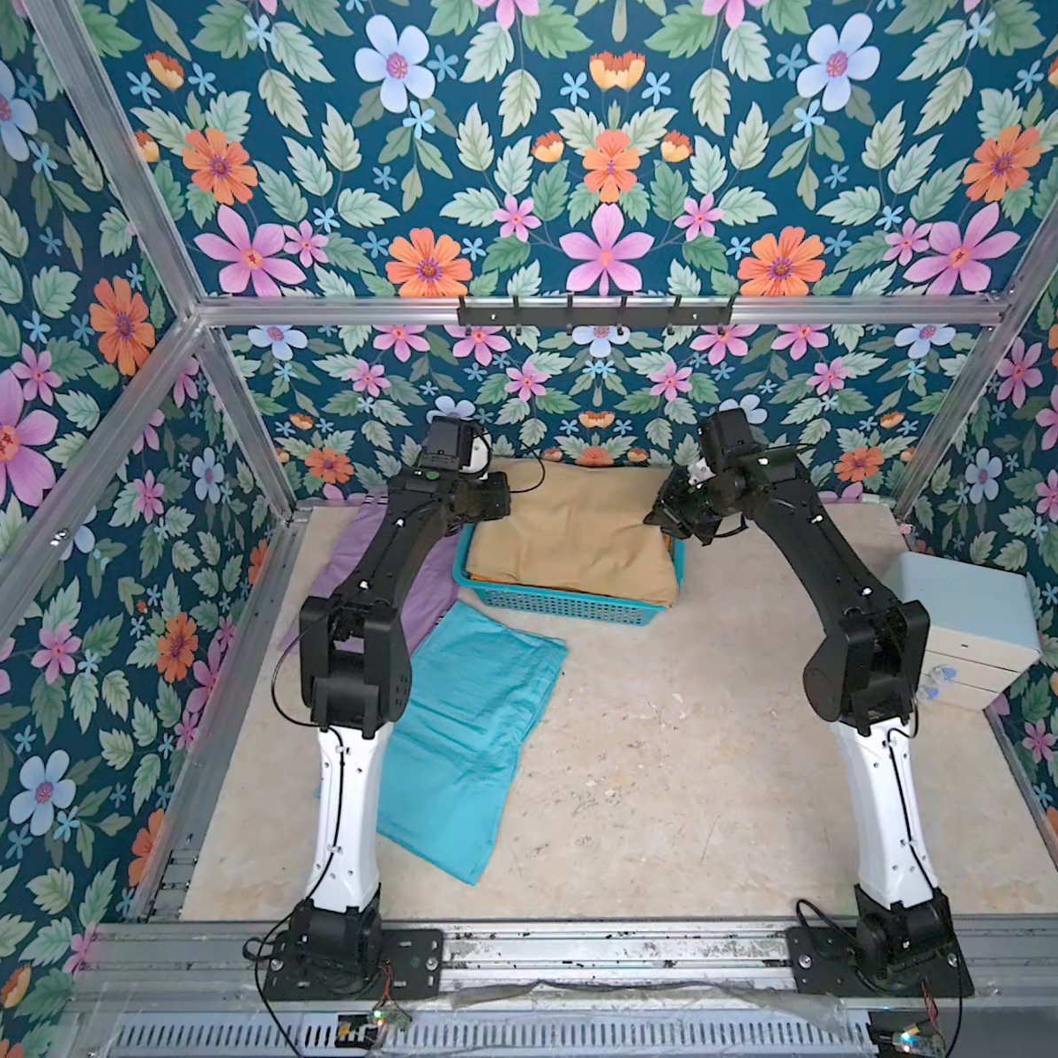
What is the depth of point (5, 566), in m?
0.632
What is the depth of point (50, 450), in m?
0.718
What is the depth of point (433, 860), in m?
0.822
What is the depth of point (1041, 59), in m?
0.734
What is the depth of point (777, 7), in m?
0.695
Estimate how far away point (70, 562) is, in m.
0.749
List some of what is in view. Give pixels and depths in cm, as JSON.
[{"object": "white perforated front rail", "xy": [525, 1034], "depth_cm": 71.3}]
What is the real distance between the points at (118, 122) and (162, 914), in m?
0.966
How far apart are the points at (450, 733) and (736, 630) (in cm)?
48.0
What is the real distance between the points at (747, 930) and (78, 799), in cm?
81.5
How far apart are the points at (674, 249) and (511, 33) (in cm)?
32.2
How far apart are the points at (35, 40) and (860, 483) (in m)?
1.330
